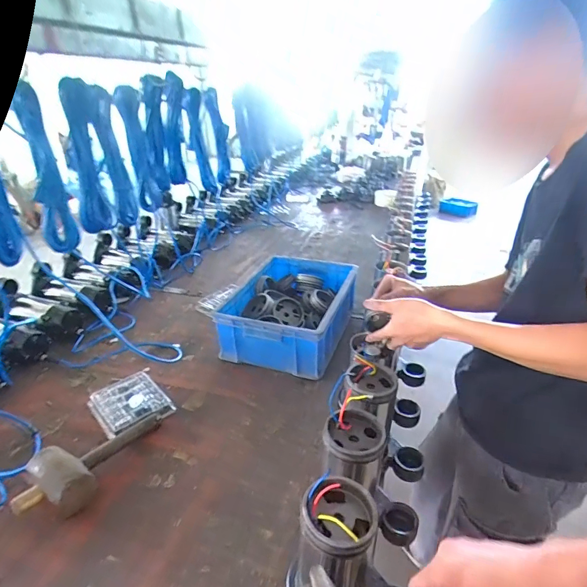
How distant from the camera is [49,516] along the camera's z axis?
0.68m

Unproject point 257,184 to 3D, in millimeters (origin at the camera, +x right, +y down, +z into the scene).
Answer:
(-240, -735, 2712)

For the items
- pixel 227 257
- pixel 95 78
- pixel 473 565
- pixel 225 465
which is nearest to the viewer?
pixel 473 565

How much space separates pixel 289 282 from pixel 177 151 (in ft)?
2.02

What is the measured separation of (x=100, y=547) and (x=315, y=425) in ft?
1.41

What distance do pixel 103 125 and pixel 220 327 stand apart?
23.34 inches

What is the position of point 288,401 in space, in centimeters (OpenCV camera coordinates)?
(-1.1, 24.9, 92.2)

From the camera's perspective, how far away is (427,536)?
1200 mm

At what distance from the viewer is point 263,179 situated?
2.80 meters

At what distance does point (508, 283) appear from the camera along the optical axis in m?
0.82

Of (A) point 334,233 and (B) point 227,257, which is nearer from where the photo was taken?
(B) point 227,257

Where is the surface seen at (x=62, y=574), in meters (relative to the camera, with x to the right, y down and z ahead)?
(-0.347, 0.423, 0.603)

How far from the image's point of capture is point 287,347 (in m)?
0.98

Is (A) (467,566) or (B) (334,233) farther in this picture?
(B) (334,233)

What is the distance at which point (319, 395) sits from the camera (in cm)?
93.1

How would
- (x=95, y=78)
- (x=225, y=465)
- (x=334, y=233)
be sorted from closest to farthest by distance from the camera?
(x=225, y=465)
(x=95, y=78)
(x=334, y=233)

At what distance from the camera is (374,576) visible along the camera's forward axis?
1.849 ft

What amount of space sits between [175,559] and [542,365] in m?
0.61

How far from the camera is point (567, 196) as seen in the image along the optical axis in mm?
572

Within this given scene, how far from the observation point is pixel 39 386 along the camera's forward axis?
1.02 metres

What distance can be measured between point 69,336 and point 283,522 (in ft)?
2.83

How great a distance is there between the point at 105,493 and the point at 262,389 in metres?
0.38

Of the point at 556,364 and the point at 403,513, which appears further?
the point at 403,513
